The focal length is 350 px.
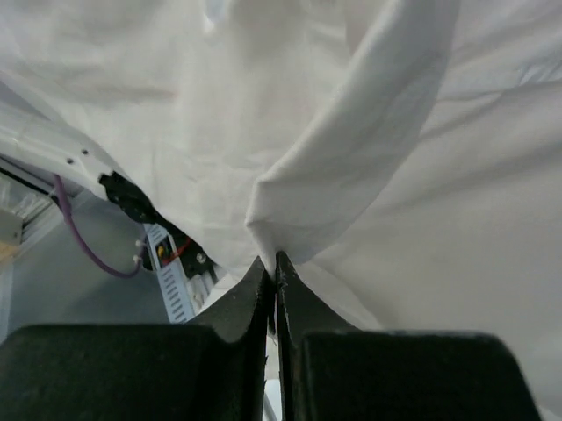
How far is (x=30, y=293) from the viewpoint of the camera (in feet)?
2.14

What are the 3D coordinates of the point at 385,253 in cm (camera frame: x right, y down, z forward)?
(10.5, 4.1, 34.7)

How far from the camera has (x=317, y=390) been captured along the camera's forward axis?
33 millimetres

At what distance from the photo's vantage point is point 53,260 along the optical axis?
2.190ft

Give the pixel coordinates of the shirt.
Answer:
[351,175]

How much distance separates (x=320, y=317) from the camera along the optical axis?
8.2 cm

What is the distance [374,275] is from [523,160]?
0.17 m

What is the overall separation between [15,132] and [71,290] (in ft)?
1.05

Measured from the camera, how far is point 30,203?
0.83 m

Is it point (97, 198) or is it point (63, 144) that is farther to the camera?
point (97, 198)

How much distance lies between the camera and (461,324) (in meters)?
0.30

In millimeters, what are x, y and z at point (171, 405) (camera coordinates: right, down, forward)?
(-9, 17, 30)

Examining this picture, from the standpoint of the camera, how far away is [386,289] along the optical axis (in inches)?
13.18

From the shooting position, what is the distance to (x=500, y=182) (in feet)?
1.06

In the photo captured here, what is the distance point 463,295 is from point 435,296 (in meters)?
0.02

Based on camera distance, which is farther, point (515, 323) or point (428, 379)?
point (515, 323)

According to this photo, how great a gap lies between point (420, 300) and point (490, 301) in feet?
0.19

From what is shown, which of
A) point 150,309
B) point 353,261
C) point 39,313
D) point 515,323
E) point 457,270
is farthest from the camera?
point 39,313
